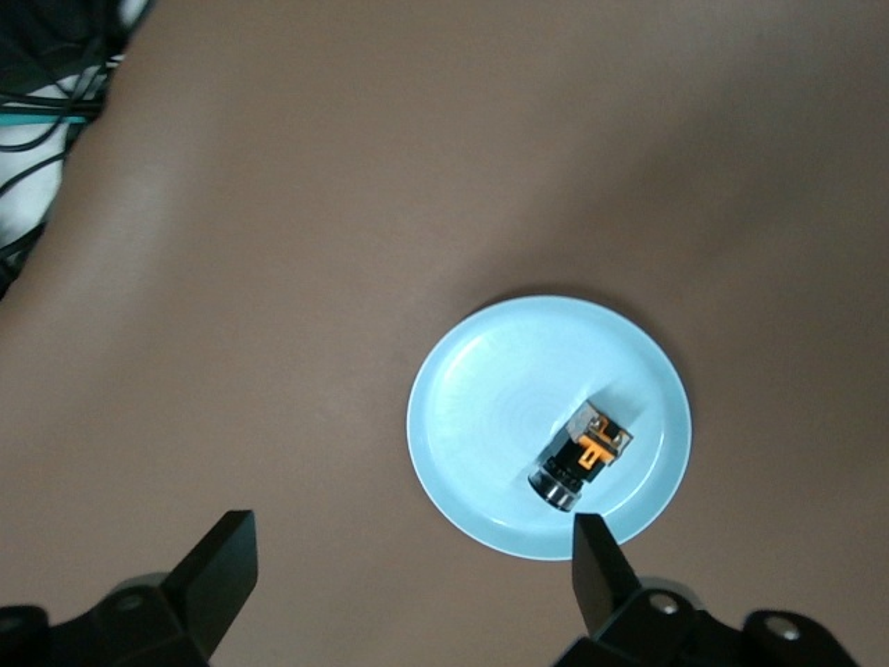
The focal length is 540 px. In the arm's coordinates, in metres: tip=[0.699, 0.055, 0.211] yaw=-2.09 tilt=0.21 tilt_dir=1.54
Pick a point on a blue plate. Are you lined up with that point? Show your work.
Blue plate: pixel (507, 375)
Going straight down, the gripper lands at: (489, 375)
Gap right in the image ≈ 0.013 m
Gap up in the image ≈ 0.000 m
Image right, in the arm's axes = (cos(yaw), sin(yaw)) = (cos(-2.09), sin(-2.09)) = (-0.496, -0.868)
Image up, in the arm's axes = (-sin(yaw), cos(yaw)) = (0.868, -0.496)
Move = gap right · image right + gap up · image up = 0.013 · (-0.496, -0.868) + 0.000 · (0.868, -0.496) = (-0.006, -0.011) m
New position = tip + move = (0.699, 0.055) + (-0.006, -0.011) = (0.693, 0.044) m
Length of the move = √((-0.006)² + (-0.011)²) = 0.013 m
Lined up (within 0.02 m)? 0.013 < 0.02, so yes
